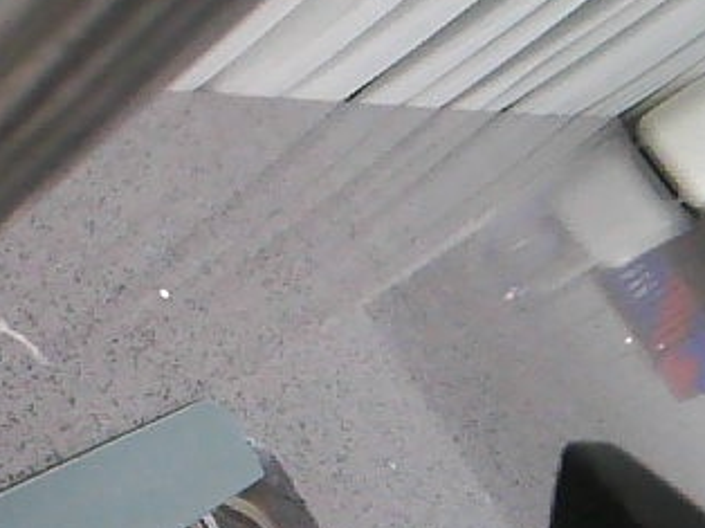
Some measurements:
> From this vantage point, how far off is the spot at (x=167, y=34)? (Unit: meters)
Roughly 0.11 m.
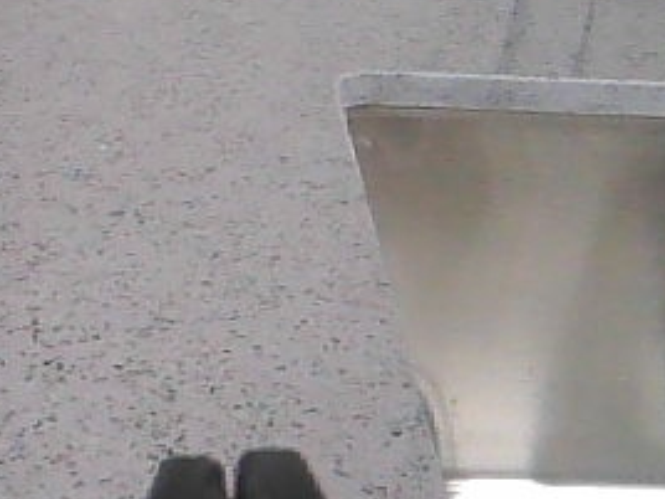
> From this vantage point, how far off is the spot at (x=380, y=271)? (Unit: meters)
Roughly 0.36 m.
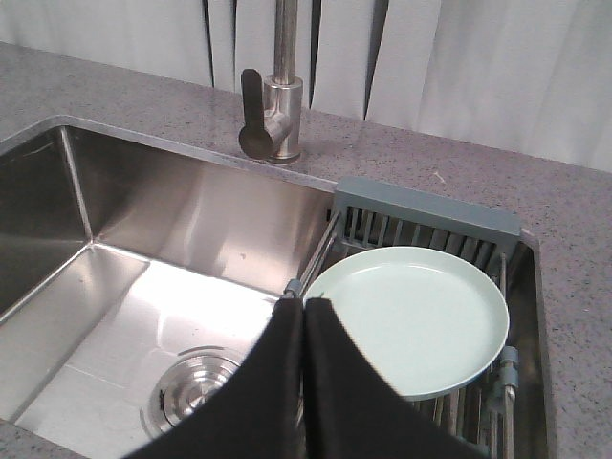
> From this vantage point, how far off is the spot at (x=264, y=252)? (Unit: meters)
Roughly 0.63 m.
